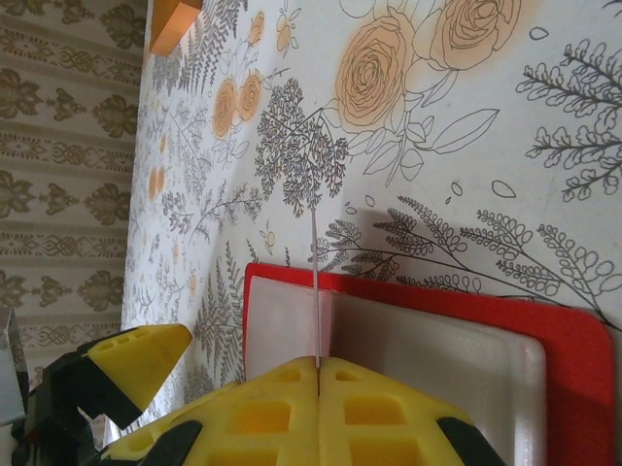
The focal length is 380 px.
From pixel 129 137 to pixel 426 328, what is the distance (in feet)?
2.10

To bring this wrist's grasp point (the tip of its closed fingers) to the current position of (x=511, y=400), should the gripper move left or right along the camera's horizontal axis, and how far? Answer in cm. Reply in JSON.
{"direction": "right", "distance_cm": 4.2}

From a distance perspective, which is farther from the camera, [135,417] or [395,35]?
[135,417]

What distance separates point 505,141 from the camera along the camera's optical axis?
93 millimetres

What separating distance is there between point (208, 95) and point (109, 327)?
0.50 metres

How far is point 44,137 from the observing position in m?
0.55

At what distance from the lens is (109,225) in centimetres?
61.2

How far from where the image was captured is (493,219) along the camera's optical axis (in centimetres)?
9.5

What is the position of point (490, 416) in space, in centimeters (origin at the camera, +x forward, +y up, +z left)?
(8.5, -4.2, -4.0)

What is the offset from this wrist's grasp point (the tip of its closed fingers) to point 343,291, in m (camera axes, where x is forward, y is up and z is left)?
(0.042, 0.015, -0.009)

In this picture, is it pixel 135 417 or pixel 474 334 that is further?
pixel 135 417

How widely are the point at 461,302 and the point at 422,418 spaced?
0.04 m

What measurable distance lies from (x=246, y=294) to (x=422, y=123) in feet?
0.40

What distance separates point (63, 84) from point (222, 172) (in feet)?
1.55

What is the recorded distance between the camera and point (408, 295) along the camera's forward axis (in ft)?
0.36

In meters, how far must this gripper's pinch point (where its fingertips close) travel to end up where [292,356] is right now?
0.06

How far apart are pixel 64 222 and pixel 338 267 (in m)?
0.58

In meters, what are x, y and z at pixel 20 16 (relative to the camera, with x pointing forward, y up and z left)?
(0.526, 0.303, 0.409)

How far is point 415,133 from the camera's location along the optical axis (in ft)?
0.38

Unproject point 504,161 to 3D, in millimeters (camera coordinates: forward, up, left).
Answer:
(93, 18, -47)

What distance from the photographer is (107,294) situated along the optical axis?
0.62 meters

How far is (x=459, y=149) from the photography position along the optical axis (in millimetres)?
104

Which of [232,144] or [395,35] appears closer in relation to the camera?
[395,35]

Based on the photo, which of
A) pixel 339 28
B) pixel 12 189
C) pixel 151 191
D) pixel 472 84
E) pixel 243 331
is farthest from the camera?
pixel 12 189

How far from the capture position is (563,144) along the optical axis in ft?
0.27

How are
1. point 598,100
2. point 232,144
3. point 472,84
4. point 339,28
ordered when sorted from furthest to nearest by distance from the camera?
1. point 232,144
2. point 339,28
3. point 472,84
4. point 598,100

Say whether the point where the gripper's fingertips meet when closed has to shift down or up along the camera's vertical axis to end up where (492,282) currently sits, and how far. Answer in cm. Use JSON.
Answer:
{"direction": "up", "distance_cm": 2.3}
